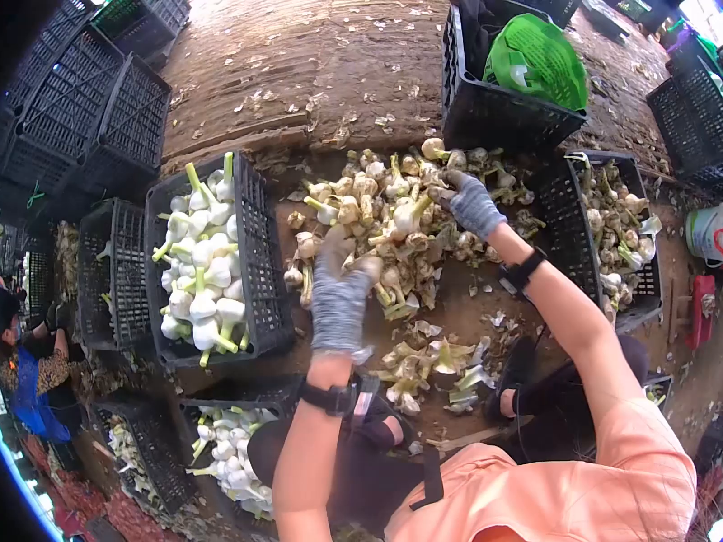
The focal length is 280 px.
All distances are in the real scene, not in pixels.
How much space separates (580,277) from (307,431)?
2.172 ft

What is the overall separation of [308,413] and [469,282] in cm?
56.3

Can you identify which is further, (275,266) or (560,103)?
(275,266)

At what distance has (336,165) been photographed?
799mm

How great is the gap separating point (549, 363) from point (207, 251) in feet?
2.965

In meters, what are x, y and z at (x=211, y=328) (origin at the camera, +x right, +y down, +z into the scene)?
(-0.307, 0.114, 0.497)

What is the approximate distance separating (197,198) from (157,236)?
16.8 cm

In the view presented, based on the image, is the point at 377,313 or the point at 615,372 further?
the point at 377,313

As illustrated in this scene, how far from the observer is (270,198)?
2.457 ft

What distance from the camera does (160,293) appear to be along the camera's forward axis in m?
0.571

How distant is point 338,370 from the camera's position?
0.924ft

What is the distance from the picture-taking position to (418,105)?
64.9 centimetres

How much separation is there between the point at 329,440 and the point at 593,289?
613mm

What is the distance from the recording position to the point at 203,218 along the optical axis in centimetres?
54.4

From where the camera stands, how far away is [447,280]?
70.0 centimetres

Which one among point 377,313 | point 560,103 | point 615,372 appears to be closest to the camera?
point 615,372

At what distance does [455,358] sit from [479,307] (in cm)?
15.5

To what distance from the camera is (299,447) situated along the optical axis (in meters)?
0.263

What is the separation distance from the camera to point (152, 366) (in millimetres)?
803

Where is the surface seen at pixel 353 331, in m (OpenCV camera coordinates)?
(-0.009, 0.064, 0.287)

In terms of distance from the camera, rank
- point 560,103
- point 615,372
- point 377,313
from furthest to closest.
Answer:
point 377,313 → point 560,103 → point 615,372

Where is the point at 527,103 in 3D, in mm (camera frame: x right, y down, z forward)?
(334, -354, 424)
